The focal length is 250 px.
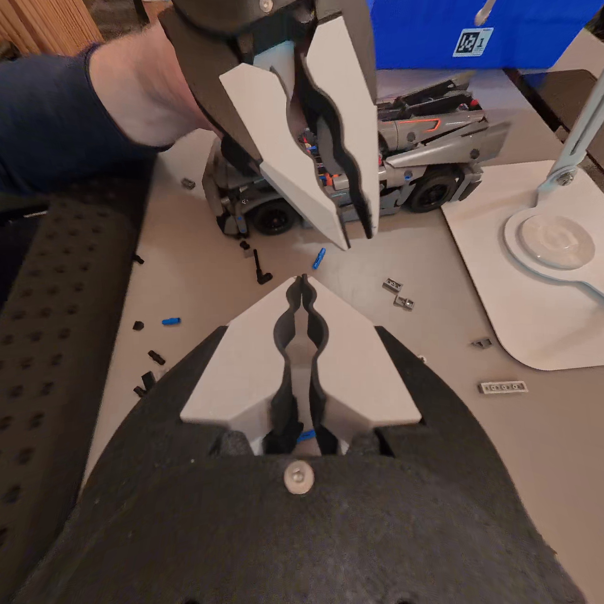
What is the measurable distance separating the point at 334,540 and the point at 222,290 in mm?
223

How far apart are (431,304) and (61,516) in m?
0.313

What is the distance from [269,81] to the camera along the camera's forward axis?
120 millimetres

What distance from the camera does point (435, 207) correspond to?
10.52 inches

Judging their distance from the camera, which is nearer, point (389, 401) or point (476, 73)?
point (389, 401)

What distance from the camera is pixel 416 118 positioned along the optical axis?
22.8cm

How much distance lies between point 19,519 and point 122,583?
0.211 metres

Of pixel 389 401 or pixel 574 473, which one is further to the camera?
pixel 574 473

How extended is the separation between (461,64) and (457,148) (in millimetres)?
291

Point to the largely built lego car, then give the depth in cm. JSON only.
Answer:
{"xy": [434, 170], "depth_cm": 23.8}

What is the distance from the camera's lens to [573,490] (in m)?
0.167

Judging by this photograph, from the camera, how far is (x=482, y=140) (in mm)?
220

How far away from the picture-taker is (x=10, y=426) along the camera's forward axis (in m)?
0.179

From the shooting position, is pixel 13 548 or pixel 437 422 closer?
pixel 437 422

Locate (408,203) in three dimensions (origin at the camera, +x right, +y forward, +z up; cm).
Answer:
(11.1, 26.4, 10.3)

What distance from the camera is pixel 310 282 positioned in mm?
123

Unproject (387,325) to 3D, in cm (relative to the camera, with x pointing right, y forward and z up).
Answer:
(7.5, 22.1, -2.1)

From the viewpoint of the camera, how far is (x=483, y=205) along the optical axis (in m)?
0.268
